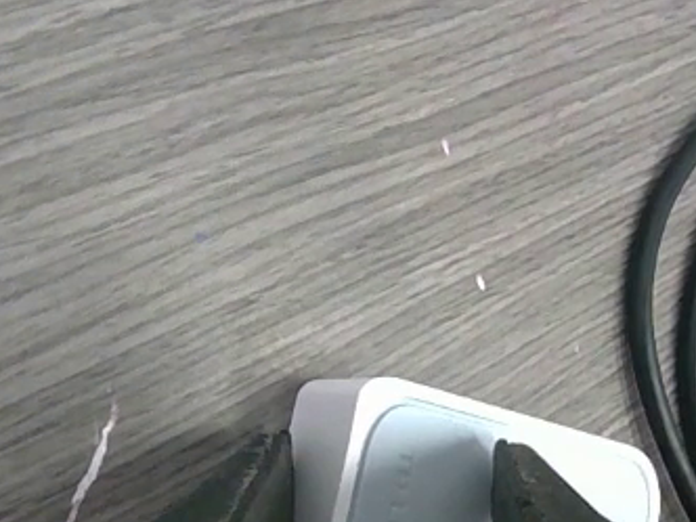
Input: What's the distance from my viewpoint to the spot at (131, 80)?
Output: The depth is 14.9 cm.
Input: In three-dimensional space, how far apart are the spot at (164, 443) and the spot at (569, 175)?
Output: That's roughly 10.2 cm.
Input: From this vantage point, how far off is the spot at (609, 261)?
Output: Roughly 19.6 cm from the viewpoint.
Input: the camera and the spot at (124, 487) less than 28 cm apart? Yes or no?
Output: Yes.
